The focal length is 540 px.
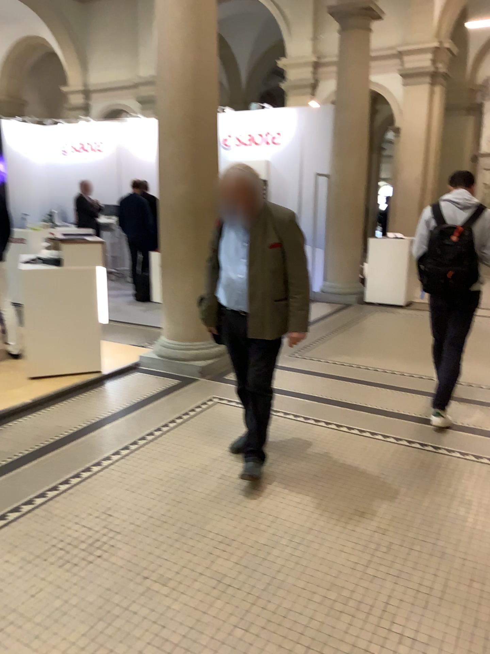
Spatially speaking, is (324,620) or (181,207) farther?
(181,207)

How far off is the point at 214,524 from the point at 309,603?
645 mm

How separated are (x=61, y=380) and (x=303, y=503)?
2537mm

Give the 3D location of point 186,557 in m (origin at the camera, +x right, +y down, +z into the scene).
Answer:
(-0.26, 1.00, 2.34)

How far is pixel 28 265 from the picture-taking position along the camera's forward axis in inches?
171

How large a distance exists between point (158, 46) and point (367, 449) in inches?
139

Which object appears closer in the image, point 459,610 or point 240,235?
point 459,610

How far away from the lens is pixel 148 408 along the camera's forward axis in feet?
13.1

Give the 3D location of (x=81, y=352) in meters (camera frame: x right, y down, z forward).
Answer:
(-1.41, 0.24, 4.67)

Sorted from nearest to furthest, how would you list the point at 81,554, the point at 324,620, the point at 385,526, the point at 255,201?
the point at 324,620
the point at 81,554
the point at 385,526
the point at 255,201

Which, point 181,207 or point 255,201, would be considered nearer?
point 255,201

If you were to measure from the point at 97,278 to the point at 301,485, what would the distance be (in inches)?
102

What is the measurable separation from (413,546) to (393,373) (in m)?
2.50

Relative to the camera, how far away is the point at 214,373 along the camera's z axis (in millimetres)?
4746

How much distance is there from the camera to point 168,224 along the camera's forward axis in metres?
4.70

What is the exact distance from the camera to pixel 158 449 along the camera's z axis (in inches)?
132

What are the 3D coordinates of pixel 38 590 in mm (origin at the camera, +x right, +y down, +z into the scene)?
(-816, 1041, 2133)

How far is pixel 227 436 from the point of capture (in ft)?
11.7

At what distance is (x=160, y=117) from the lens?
4504 mm

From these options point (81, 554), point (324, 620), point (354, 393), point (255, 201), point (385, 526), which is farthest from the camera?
point (354, 393)

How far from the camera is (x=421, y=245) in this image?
381 cm

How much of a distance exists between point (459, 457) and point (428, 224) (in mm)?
1569

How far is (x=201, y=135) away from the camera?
4.58 m
